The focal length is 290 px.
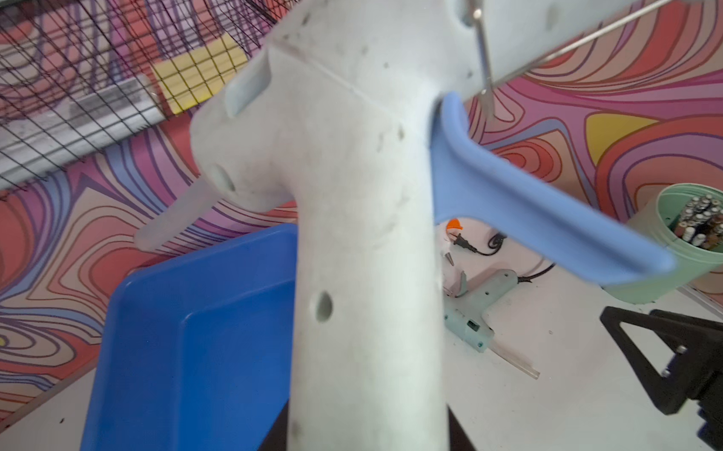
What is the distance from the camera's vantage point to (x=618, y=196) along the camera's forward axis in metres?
0.529

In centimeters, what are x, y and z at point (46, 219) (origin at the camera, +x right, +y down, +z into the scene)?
(-41.6, -0.8, 37.9)

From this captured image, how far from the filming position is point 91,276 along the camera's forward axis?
0.452 metres

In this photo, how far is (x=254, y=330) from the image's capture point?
0.497 metres

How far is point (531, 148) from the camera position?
635 mm

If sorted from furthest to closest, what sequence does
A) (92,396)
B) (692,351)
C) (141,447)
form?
(141,447)
(92,396)
(692,351)

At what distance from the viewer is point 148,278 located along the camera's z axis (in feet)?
1.453

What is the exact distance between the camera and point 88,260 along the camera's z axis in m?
0.438

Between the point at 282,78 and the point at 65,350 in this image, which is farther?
the point at 65,350

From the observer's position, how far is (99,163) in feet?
1.251

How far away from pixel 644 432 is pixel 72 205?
2.699ft

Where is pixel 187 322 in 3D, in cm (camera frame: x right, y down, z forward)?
(-31.8, 16.7, 51.9)

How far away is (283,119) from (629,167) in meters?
0.643

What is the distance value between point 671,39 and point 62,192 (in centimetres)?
81.6

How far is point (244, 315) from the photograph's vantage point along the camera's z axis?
0.513 meters

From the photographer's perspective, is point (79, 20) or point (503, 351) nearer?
point (79, 20)

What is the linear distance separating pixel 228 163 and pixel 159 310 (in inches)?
20.82
